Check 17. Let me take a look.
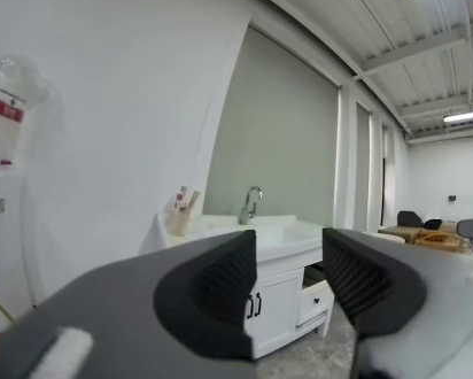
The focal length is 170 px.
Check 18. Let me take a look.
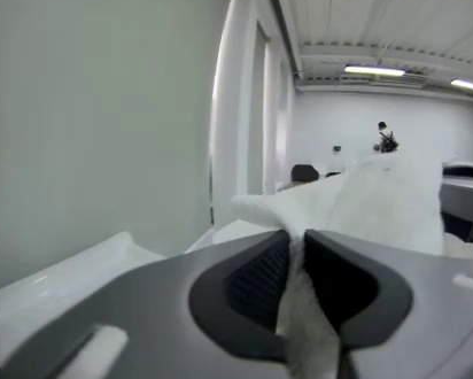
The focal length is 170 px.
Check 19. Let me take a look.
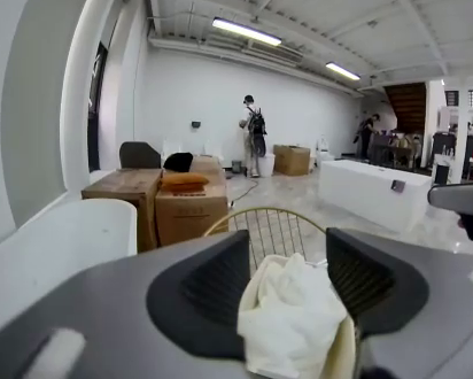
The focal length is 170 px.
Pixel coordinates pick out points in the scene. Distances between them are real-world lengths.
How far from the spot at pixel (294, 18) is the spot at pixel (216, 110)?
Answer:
229.6 cm
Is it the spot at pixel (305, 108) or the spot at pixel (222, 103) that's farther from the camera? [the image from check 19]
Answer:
The spot at pixel (305, 108)
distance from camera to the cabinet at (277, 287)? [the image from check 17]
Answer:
76.7 cm
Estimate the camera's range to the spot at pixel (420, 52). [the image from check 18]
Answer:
116.6 cm
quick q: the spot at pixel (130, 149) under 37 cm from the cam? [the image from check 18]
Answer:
No
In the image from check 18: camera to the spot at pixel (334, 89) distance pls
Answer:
297.2 cm
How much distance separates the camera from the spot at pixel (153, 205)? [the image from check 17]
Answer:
98.4 cm
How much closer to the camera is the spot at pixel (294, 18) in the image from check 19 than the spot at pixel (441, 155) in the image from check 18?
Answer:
57.1 cm
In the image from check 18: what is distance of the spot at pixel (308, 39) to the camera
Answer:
189.0 cm
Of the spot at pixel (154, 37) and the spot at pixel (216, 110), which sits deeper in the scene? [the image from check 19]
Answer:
The spot at pixel (216, 110)
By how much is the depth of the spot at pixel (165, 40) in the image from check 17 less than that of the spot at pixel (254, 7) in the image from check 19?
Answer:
72.6 cm
